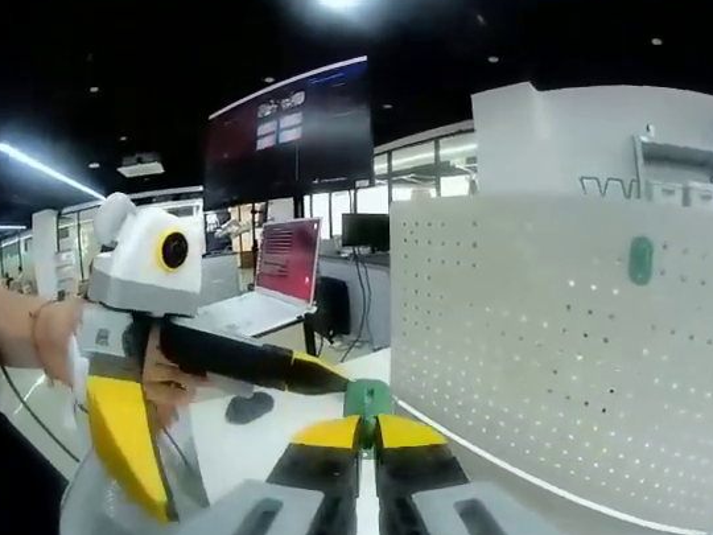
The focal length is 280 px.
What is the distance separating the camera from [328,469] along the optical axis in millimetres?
61

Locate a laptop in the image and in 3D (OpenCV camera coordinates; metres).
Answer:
[281, 258], at (-0.230, -0.030, 0.843)

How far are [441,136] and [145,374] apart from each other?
14.210 ft

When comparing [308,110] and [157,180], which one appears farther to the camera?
[157,180]

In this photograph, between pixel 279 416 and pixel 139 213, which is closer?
pixel 139 213

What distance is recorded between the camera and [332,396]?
52.2 cm

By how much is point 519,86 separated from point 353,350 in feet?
10.357

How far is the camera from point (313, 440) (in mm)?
77

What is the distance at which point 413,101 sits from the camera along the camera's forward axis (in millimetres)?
2951

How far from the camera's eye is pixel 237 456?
338 millimetres

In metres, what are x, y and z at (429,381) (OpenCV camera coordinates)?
(0.119, 0.184, 0.416)

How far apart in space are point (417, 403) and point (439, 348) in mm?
128

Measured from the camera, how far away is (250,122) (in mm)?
713

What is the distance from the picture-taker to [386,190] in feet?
15.905

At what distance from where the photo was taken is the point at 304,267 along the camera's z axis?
75.5 centimetres

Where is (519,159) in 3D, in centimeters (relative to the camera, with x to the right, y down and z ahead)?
(157.4, -108.6, 224.6)

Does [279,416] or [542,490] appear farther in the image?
[279,416]

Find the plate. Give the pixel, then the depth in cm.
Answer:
(560,357), 23.5 cm

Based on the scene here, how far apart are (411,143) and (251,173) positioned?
3996mm
